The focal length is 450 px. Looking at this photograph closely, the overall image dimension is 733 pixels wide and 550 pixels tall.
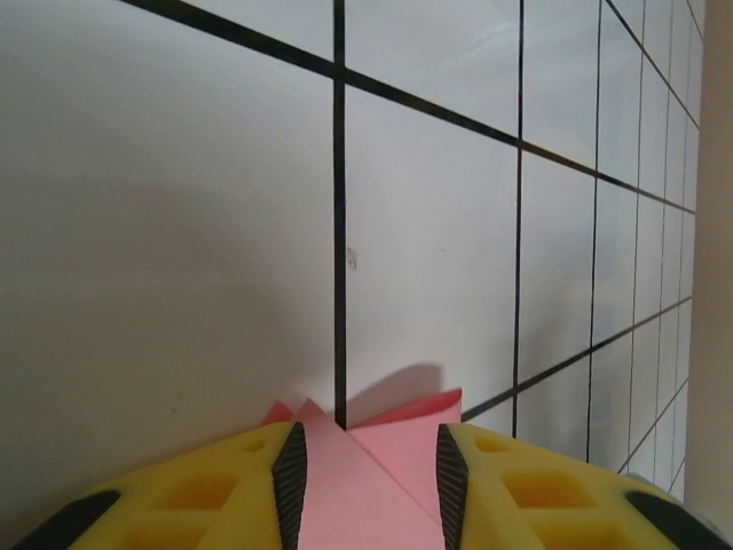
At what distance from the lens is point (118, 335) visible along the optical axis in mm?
74

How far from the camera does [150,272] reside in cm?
7.7

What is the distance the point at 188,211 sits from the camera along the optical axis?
82 millimetres

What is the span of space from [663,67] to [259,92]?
415 millimetres

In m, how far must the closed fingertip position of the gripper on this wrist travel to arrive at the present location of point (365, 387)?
0.026

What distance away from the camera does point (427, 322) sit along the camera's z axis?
0.138 m

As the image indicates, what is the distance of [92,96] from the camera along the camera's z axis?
7.0cm

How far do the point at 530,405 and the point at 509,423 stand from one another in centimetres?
2.1

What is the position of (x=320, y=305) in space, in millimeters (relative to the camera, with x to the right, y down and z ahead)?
(-10, 6, 106)

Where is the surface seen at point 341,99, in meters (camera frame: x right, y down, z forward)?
(-0.005, -0.043, 0.108)

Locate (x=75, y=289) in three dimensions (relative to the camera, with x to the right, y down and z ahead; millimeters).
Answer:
(-45, 2, 69)

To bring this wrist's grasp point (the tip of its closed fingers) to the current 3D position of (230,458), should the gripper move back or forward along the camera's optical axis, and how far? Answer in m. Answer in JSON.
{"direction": "back", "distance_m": 0.020}

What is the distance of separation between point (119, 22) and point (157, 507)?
74 millimetres

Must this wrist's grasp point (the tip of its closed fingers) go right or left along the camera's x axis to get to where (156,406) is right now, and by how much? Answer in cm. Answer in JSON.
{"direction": "left", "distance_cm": 3.8}

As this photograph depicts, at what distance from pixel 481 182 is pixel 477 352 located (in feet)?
0.197

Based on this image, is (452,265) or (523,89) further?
(523,89)

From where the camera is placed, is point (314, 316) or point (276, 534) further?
point (314, 316)

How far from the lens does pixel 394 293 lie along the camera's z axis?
12.6 cm

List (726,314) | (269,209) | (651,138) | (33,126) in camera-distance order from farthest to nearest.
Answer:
(726,314)
(651,138)
(269,209)
(33,126)

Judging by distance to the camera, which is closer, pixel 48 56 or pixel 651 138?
pixel 48 56

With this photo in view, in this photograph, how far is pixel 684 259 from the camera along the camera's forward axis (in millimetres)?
494

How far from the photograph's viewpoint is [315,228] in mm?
104

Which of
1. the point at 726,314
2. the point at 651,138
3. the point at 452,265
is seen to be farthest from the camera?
the point at 726,314

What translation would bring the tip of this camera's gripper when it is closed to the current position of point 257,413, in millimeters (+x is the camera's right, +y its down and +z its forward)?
(-24, -6, 1)

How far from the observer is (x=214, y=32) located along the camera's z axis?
8.4cm

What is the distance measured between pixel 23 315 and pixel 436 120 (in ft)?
0.377

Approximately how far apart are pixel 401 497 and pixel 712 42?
71.5 cm
